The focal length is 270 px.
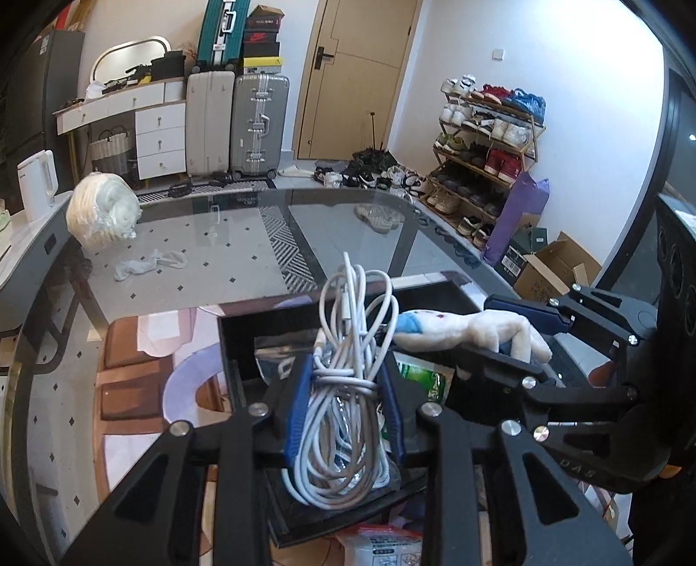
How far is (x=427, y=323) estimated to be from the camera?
0.133m

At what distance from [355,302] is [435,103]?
7.766ft

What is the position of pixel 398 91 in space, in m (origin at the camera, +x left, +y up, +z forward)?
(-0.488, 1.862, 1.969)

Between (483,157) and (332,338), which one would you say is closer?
(332,338)

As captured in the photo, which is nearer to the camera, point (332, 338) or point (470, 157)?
point (332, 338)

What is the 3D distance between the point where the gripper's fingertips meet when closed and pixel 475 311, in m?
0.112

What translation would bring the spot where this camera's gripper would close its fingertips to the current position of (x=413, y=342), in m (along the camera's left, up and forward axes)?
(-0.035, 0.007, 0.003)

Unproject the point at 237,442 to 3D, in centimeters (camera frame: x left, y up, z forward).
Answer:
(3.1, -4.3, 6.2)

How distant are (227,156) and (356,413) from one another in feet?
5.981

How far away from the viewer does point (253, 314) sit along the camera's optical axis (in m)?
0.142

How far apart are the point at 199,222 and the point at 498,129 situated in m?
1.512

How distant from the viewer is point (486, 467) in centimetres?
6.4

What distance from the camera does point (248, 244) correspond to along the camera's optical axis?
0.328 meters

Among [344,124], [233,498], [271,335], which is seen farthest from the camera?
[344,124]

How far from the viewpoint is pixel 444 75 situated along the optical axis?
1547mm

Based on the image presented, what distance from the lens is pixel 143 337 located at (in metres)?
0.186

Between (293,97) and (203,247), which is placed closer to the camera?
(203,247)

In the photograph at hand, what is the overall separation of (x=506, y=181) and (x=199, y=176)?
6.185ft

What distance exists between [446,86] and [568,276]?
1.389 m

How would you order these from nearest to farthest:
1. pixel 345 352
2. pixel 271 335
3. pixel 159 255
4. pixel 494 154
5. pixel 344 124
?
1. pixel 345 352
2. pixel 271 335
3. pixel 159 255
4. pixel 494 154
5. pixel 344 124

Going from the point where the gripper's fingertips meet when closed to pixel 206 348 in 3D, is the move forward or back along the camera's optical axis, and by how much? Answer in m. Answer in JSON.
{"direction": "forward", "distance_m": 0.067}

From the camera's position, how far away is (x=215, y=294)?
0.249m

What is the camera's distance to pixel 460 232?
1.561 m

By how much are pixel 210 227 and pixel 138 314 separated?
18.2 cm

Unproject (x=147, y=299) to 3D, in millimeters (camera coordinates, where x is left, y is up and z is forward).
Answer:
(206, -10, 222)

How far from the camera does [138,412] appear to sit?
0.453 ft

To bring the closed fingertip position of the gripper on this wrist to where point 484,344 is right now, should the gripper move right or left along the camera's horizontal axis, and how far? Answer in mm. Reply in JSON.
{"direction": "right", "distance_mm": 74}
